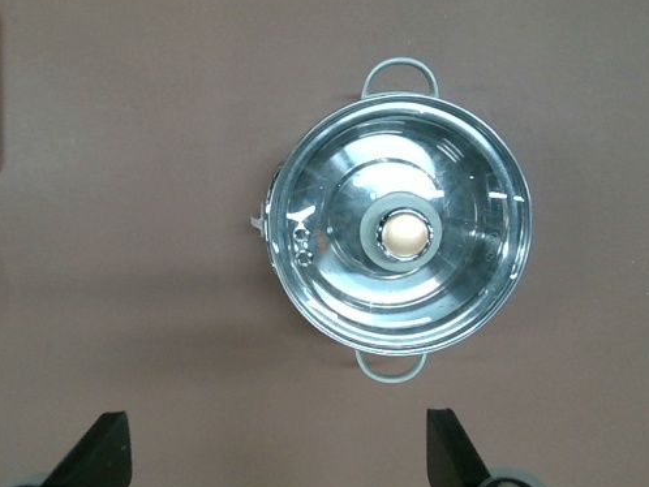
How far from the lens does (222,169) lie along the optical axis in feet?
1.944

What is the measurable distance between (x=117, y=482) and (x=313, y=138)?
1.205 feet

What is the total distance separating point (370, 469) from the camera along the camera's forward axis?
2.074ft

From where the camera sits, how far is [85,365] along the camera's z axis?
24.64 inches

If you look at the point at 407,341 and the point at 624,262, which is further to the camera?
the point at 624,262

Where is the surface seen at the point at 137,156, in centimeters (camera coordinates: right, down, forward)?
(-22.3, -10.3, 59.3)

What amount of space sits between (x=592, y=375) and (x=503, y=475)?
163 millimetres

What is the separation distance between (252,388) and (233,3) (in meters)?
0.459

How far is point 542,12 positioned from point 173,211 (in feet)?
1.576

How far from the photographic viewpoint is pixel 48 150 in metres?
0.595

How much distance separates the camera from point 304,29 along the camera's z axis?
571 millimetres

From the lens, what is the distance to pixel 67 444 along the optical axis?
63.9 centimetres

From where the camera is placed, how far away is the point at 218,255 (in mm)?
605

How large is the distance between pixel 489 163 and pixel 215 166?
30.8cm

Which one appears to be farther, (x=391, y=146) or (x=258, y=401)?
(x=258, y=401)

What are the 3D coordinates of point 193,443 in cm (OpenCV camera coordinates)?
(-16.6, 25.2, 63.4)

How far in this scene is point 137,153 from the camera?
1.944 ft

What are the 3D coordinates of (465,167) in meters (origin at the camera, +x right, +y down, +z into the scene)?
(0.138, -0.075, 0.497)

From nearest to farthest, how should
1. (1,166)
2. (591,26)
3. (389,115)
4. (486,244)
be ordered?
1. (389,115)
2. (486,244)
3. (591,26)
4. (1,166)

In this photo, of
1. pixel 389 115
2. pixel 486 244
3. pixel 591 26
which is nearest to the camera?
pixel 389 115

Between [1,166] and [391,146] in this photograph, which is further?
[1,166]

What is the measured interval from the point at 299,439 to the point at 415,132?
397 millimetres

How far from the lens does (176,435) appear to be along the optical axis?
0.633 m
